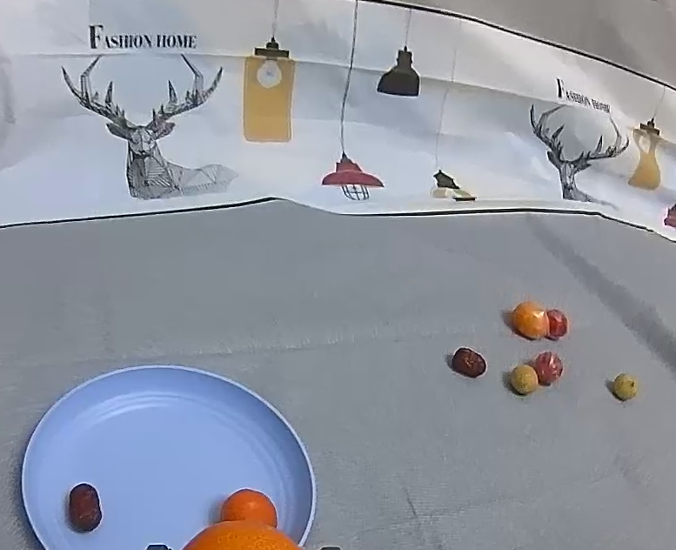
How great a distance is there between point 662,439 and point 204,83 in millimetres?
635

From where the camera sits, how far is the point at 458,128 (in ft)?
2.803

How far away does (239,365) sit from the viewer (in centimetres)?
52.3

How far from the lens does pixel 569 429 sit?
55.9 cm

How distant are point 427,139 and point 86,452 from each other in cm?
61.1

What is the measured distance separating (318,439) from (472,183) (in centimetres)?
49.1

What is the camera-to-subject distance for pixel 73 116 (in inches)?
26.54

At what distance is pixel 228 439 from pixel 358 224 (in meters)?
0.346

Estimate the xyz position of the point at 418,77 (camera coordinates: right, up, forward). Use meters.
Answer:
(0.107, 0.255, 0.800)

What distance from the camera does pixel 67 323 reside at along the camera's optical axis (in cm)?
51.1

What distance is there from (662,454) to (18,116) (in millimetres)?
751

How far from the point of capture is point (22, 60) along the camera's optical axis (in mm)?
624

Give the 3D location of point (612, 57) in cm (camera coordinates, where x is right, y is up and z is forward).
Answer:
(40.6, 33.4, 86.0)

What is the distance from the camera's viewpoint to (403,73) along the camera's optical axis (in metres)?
0.794

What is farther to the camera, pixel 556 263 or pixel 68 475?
pixel 556 263

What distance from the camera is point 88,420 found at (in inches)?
16.69

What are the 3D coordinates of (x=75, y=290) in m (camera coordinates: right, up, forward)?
(-0.233, -0.008, 0.546)

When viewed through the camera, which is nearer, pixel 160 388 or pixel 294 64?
pixel 160 388

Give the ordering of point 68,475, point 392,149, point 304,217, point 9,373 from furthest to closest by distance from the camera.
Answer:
point 392,149 > point 304,217 > point 9,373 > point 68,475

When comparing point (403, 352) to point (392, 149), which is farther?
point (392, 149)

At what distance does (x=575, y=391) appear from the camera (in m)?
0.603

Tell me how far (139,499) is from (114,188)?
38.7 cm

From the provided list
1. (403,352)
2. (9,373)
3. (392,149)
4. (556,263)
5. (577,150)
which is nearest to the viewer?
(9,373)
